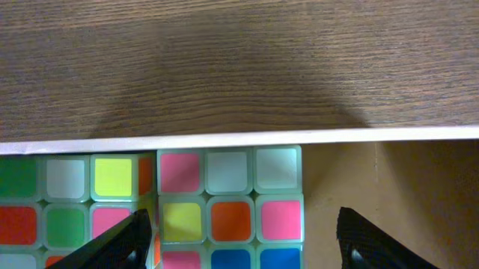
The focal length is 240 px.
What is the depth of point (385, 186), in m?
0.15
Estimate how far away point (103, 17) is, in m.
0.16
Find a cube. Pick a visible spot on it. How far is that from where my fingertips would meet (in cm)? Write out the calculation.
Where the fingertips would meet: at (236, 222), depth ≈ 9.5 cm
Cube: at (228, 172), depth ≈ 9.3 cm
Forward = object depth - fingertip depth = 9.3 - 9.5 = -0.2 cm
Right of the fingertips ≈ -0.3 cm
Down from the fingertips ≈ -2.0 cm
Total distance = √(forward² + right² + down²) = √((-0.2)² + (-0.3)² + (-2.0)²) = 2.0 cm
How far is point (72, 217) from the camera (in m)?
0.10
